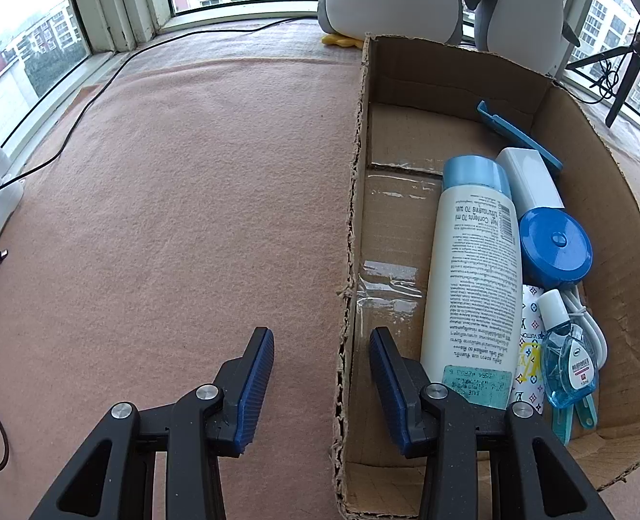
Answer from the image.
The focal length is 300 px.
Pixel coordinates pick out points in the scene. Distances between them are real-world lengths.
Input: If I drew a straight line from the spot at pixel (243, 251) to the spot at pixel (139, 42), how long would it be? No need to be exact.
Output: about 49 cm
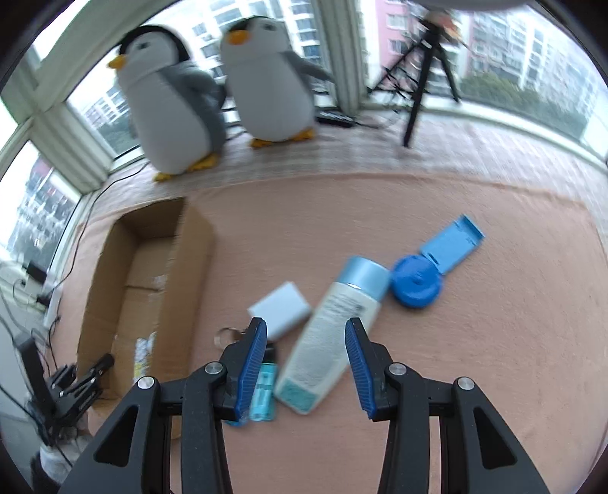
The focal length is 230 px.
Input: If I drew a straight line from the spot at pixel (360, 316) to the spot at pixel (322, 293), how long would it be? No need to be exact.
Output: about 5 cm
